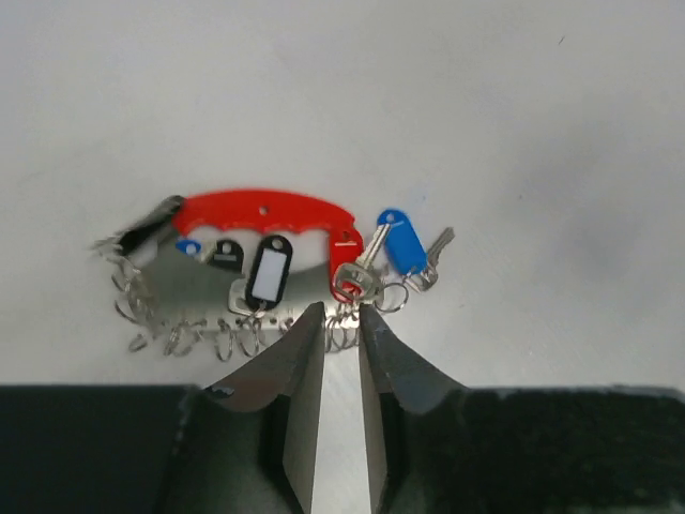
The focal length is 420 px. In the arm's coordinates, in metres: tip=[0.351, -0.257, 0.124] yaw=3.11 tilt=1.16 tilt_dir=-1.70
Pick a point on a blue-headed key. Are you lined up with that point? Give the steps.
Blue-headed key: pixel (405, 251)
Spot straight below the gripper: (305, 338)
Error right in the picture ~ 0.064 m
Error up in the picture ~ 0.057 m
Picture right, in the arm's axes = (cos(yaw), sin(yaw)) = (cos(3.11), sin(3.11)) = (-1.000, 0.032)
Picture up, in the arm's axes = (-sin(yaw), cos(yaw)) = (-0.032, -1.000)
Move = error right * picture right + error up * picture up = 0.064 * (-1.000, 0.032) + 0.057 * (-0.032, -1.000) = (-0.066, -0.055) m
Goal = tip + move = (0.351, -0.257) + (-0.066, -0.055) = (0.285, -0.312) m
Length of the move = sqrt((-0.066)**2 + (-0.055)**2) = 0.086 m
Lined up (within 0.02 m)? 0.086 >= 0.02, so no
